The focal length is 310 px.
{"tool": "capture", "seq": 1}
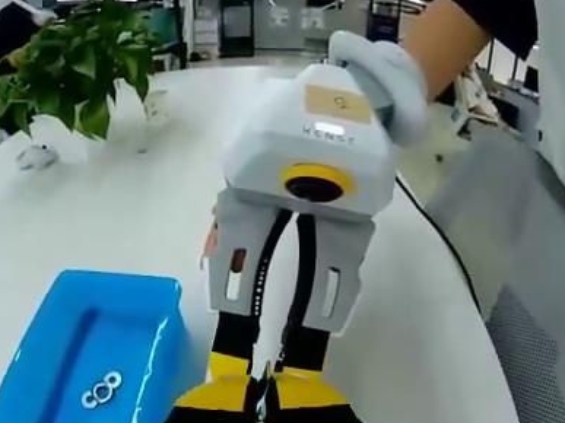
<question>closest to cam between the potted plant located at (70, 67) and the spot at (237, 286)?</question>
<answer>The spot at (237, 286)</answer>
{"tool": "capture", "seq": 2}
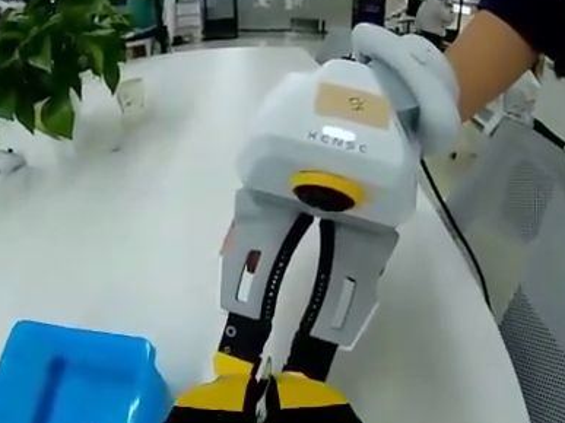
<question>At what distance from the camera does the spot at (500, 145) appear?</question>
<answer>0.291 m</answer>
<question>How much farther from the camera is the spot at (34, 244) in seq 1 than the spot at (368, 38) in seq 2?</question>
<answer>0.211 m</answer>
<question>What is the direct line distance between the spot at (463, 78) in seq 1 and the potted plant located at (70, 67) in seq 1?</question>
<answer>2.286 m</answer>
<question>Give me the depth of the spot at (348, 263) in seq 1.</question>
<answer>0.160 m</answer>
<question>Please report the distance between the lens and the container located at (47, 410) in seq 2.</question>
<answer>0.144 m</answer>
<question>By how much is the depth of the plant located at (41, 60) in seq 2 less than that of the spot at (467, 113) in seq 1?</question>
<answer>1.544 m</answer>
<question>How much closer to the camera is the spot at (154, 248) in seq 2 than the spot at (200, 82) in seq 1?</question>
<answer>0.868 m</answer>
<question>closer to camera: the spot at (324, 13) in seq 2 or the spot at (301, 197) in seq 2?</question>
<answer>The spot at (301, 197) in seq 2</answer>
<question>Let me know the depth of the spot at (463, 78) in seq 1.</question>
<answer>1.779 m</answer>
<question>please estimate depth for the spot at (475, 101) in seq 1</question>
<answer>1.769 m</answer>
